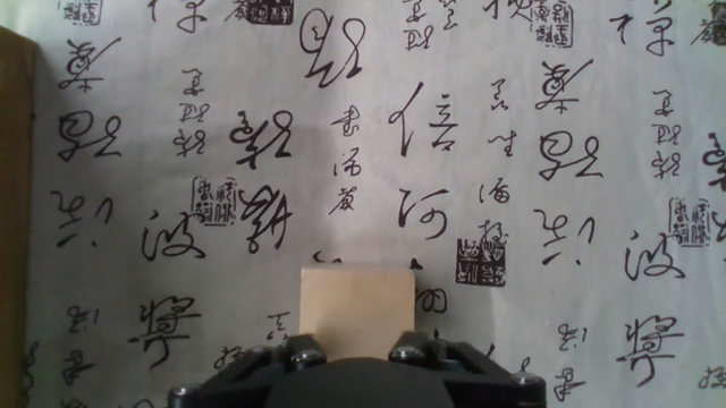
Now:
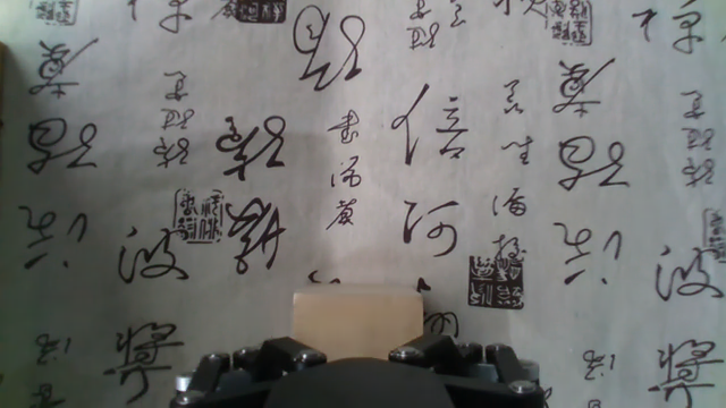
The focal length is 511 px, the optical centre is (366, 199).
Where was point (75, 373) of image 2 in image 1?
[103, 341]
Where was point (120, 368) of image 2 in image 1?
[144, 337]
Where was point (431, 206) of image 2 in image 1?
[424, 194]
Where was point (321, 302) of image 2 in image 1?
[325, 277]
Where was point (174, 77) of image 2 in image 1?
[190, 74]
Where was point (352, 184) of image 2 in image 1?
[352, 173]
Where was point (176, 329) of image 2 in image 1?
[194, 302]
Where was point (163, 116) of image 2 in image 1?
[181, 109]
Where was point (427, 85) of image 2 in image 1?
[421, 83]
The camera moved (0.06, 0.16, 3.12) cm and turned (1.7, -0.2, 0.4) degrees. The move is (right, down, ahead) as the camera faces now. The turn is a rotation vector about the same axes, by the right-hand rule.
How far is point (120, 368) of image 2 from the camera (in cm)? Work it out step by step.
In image 1: (144, 337)
Lens distortion: small
Without the rotation = (144, 337) rotated by (-1.7, 0.2, -0.4) degrees = (145, 355)
Parallax in x = 145 - 120 = 25 px
Pixels from centre = 145 - 366 = -221 px
Depth = (focal length × move right - pixels from centre × move ahead) / parallax = (511 × 0.06 - (-221) × 3.12) / 25 = (30.66 - (-689.52)) / 25 = 720.18 / 25 = 28.8 cm
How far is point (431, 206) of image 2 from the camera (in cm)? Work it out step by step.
In image 1: (424, 194)
Lens distortion: small
Without the rotation = (424, 194) rotated by (-1.7, 0.2, -0.4) degrees = (426, 209)
Parallax in x = 426 - 431 = -5 px, too small to triangulate
Depth by eye ≈ 29.3 cm
